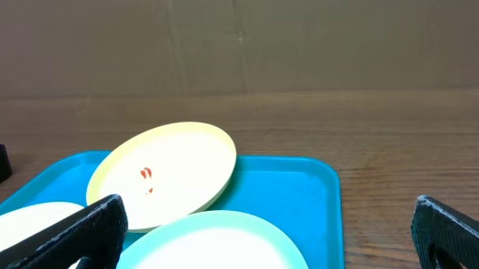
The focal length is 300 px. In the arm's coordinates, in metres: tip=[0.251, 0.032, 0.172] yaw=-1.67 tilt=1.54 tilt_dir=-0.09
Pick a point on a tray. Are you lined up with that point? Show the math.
Tray: pixel (283, 189)
Going straight down, the gripper lands: below the image
Error right in the image ≈ 0.000 m
Error up in the image ≈ 0.213 m
Image right, in the arm's axes = (cos(yaw), sin(yaw)) = (cos(-1.67), sin(-1.67)) = (-0.099, -0.995)
Image up, in the arm's axes = (-sin(yaw), cos(yaw)) = (0.995, -0.099)
Move = error right × image right + error up × image up = 0.000 × (-0.099, -0.995) + 0.213 × (0.995, -0.099) = (0.212, -0.021) m
New position = tip + move = (0.251, 0.032) + (0.212, -0.021) = (0.463, 0.011) m
Distance to move = √(0.212² + (-0.021)²) = 0.213 m
Lined up (within 0.02 m)? 0.213 ≥ 0.02, so no
